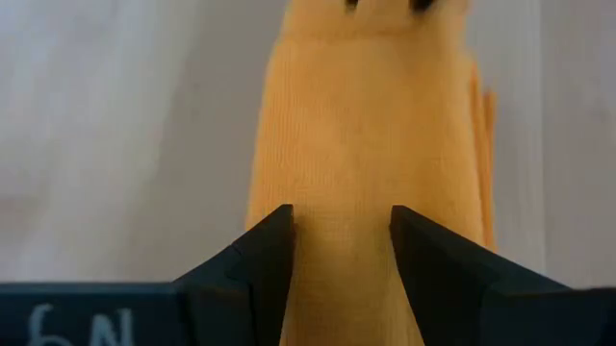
Prompt: What is the remaining forward travel for the fingers to reach the soft orange microfiber towel at pixel <375, 135> in centimetres?
Response: 2.0 centimeters

Prompt: Which way to the soft orange microfiber towel at pixel <375, 135> from the tool tip, left or right?
Response: right

Prompt: What's the tool-frame vertical offset between the gripper's line and the soft orange microfiber towel at pixel <375, 135> in centimetres?
Response: up by 2.7 centimeters

